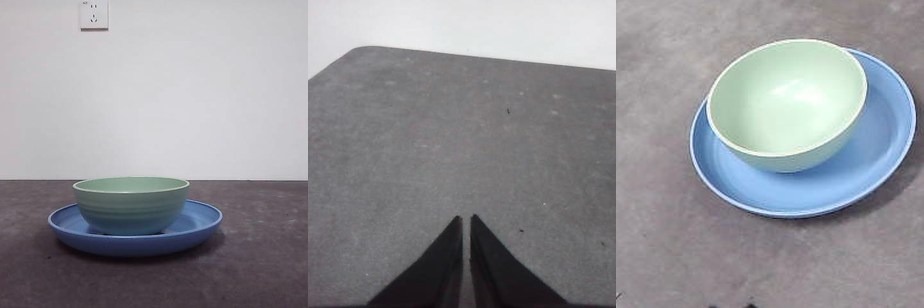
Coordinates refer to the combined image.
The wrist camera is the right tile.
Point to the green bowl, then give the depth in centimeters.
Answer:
[788,103], 49.9 centimeters

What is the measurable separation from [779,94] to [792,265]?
0.172 metres

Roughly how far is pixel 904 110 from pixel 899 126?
0.015m

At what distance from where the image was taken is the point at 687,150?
19.88 inches

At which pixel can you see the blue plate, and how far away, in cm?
(813,191), 44.1 cm

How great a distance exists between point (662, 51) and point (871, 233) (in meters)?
0.332

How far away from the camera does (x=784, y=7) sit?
0.618 meters

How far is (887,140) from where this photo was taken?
0.461m

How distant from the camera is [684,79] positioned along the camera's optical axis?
56.9cm

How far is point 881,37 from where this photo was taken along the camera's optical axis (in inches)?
21.99

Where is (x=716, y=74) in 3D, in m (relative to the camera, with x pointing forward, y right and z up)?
(0.567, -0.058, 0.085)

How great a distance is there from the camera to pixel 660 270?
0.424 meters

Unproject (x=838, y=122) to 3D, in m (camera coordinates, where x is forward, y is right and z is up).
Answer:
(0.464, 0.060, 0.027)

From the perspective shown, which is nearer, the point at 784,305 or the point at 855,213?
the point at 784,305

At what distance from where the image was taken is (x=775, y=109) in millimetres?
498

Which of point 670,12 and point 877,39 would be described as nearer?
point 877,39

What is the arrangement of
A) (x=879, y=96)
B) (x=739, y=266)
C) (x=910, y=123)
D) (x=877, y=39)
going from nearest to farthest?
(x=739, y=266)
(x=910, y=123)
(x=879, y=96)
(x=877, y=39)

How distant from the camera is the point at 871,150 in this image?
45.9 cm

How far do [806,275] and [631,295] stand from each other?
14.4cm
